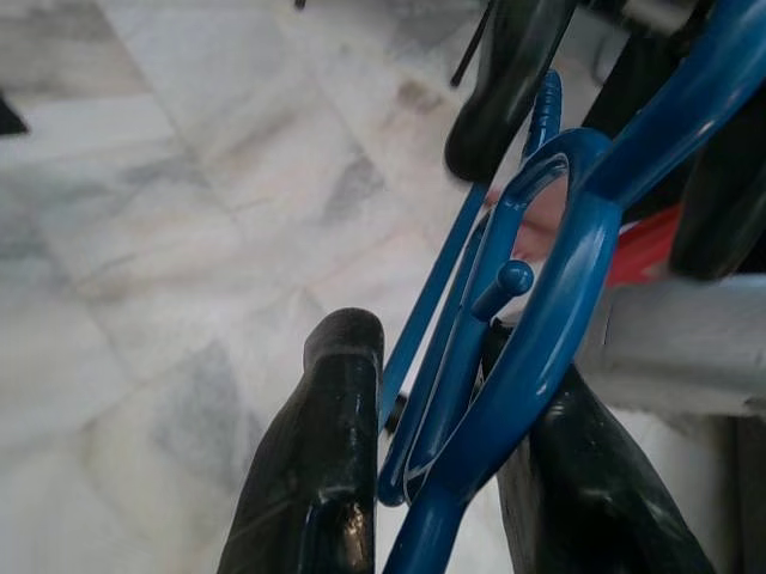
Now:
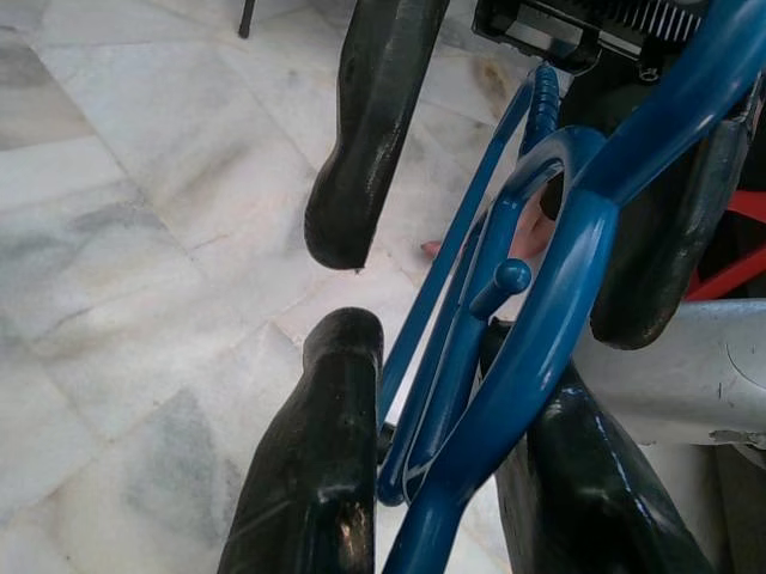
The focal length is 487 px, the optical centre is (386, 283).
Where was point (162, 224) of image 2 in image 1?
[207, 183]
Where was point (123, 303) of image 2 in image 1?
[165, 254]
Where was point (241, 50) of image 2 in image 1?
[296, 21]
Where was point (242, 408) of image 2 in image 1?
[268, 366]
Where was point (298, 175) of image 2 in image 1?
[341, 148]
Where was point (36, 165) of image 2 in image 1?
[94, 117]
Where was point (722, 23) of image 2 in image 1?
on the gripper
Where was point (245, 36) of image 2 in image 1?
[301, 7]
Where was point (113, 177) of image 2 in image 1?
[164, 134]
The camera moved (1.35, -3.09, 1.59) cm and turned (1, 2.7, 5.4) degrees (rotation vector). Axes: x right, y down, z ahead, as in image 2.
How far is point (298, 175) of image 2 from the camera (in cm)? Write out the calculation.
In image 1: (341, 148)
Lens distortion: small
With the camera's turn undone = (341, 148) rotated by (-1, -2.7, -5.4) degrees = (306, 162)
Shift in y = 162 - 175 = -13 px
Pixels from centre = 162 - 283 = -121 px
Depth = (focal length · move down - pixels from centre · move ahead) / shift = (487 · (-3.09) - (-121) · 1.59) / (-13) = (-1504.83 - (-192.39)) / (-13) = -1312.44 / (-13) = 101.0 cm
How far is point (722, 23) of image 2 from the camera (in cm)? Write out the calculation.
In image 1: it moves with the camera, so can't triangulate
Depth by eye ≈ 6.2 cm
